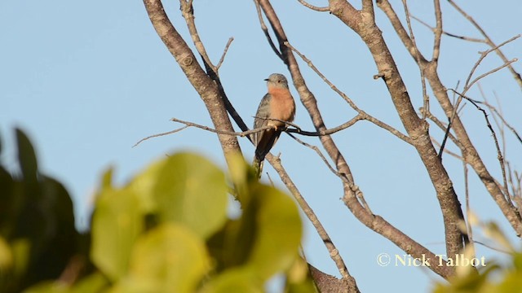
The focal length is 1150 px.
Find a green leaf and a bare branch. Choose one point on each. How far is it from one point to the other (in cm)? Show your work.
Green leaf: at (115, 230), depth ≈ 127.2 cm
Bare branch: at (348, 98), depth ≈ 244.0 cm
Difference in the image plane ≈ 39.9 cm
Depth difference = 244.0 − 127.2 = 116.8 cm
Distance = √(difference in the image plane² + depth difference²) = √(39.9² + 116.8²) = 123.4 cm
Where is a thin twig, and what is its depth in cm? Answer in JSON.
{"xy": [258, 129], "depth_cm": 266.6}
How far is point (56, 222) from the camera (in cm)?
131.8
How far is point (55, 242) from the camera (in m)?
1.314
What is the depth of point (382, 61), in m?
2.422
